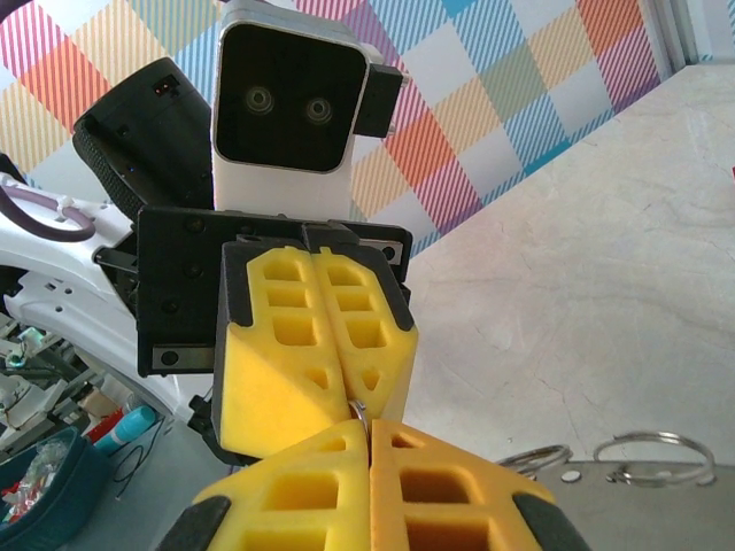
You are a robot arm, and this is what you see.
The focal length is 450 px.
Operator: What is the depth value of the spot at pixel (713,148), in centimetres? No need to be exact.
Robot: 50 cm
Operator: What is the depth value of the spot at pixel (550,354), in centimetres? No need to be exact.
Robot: 43 cm
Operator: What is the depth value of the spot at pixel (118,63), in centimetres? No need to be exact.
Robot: 59 cm
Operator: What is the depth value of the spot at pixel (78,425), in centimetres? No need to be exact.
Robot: 105 cm
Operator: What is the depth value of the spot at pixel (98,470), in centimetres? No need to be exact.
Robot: 72 cm
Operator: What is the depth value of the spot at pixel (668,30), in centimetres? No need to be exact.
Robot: 68 cm
